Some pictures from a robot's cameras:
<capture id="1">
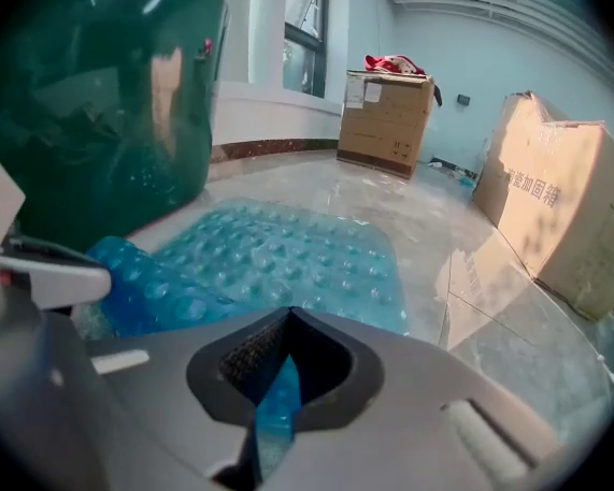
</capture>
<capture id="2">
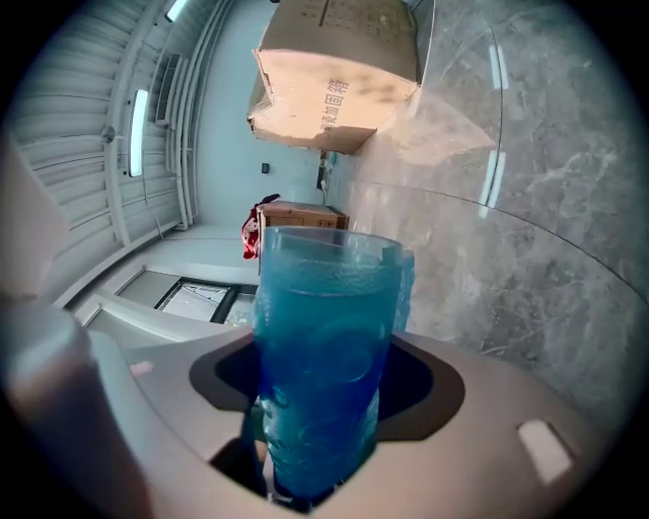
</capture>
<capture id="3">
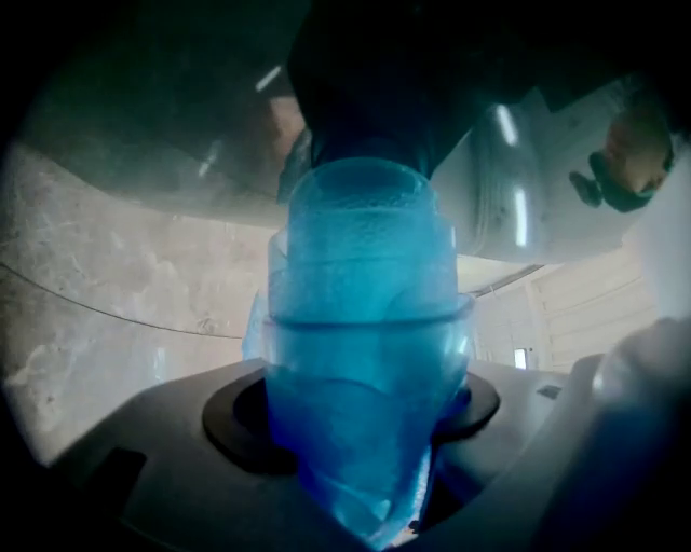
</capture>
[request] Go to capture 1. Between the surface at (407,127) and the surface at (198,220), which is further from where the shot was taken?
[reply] the surface at (407,127)
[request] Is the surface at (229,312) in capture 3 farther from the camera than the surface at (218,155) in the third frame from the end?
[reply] no
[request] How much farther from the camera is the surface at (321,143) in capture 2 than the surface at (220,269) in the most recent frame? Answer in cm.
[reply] 53.7 cm
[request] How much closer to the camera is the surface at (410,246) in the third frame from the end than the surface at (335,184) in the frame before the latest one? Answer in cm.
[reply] 115.8 cm
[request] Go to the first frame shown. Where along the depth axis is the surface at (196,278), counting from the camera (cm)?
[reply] 19.8 cm
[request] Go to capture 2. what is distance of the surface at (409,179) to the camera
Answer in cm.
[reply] 37.1 cm
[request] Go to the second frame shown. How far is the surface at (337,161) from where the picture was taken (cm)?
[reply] 148.6 cm
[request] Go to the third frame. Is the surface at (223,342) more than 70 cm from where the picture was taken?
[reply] no
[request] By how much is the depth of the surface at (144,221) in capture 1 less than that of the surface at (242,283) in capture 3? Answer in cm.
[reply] 11.3 cm
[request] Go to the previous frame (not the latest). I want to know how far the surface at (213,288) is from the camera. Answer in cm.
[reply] 161.5 cm
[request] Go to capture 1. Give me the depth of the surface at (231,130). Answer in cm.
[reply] 68.8 cm
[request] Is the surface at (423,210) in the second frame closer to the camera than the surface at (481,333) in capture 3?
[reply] yes
